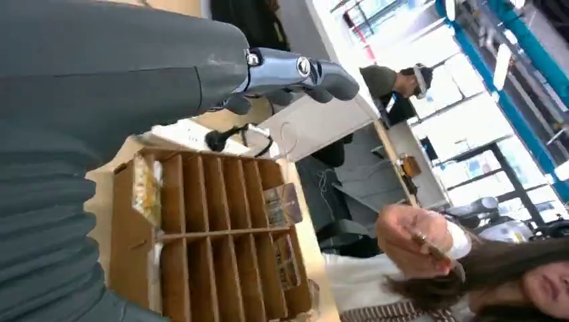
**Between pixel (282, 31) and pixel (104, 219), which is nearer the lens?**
Pixel (104, 219).

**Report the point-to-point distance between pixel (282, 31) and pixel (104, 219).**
About 75.5 centimetres.

